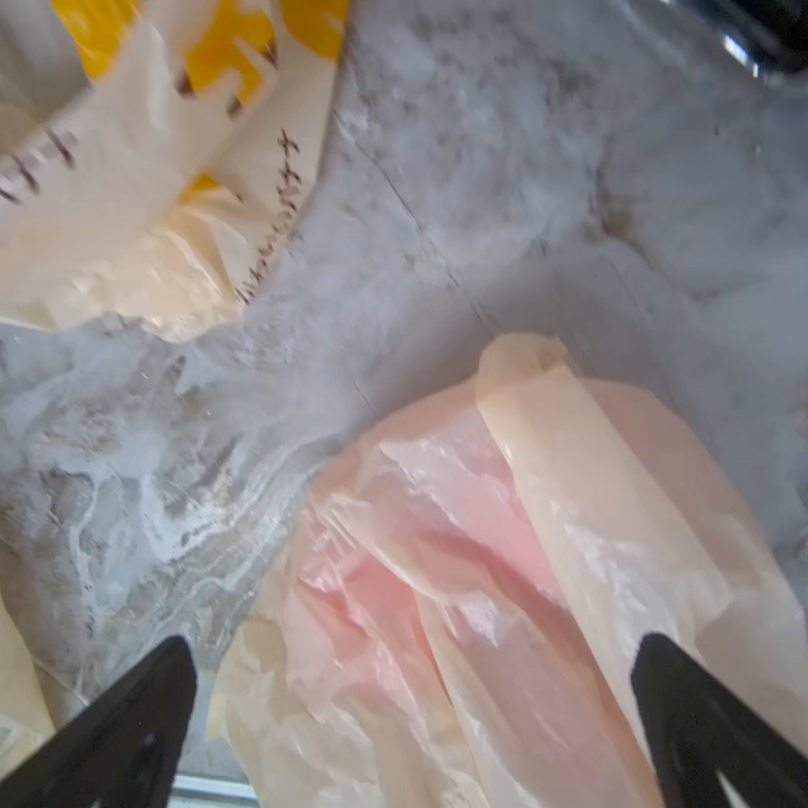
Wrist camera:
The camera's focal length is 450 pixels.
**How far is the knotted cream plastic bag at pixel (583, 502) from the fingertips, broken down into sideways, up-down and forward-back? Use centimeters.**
4.9 centimeters right, 0.1 centimeters up and 4.8 centimeters forward, relative to the hand.

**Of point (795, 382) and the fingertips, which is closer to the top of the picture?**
Point (795, 382) is nearer the top of the picture than the fingertips.

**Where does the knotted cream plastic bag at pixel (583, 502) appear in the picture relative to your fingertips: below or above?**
The knotted cream plastic bag at pixel (583, 502) appears above the fingertips in the picture.

